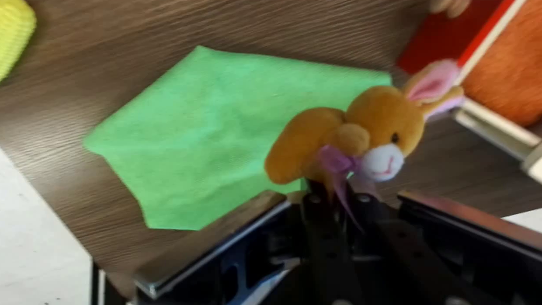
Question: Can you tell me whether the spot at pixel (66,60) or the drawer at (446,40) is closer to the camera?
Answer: The drawer at (446,40).

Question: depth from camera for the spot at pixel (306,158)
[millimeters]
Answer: About 150 millimeters.

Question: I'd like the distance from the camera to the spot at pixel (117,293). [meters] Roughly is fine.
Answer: About 0.46 meters.

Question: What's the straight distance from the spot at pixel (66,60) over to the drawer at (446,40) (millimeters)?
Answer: About 323 millimeters.

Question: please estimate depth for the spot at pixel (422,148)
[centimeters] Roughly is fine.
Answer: About 35 centimeters.

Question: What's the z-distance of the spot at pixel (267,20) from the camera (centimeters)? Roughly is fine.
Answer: About 28 centimeters.

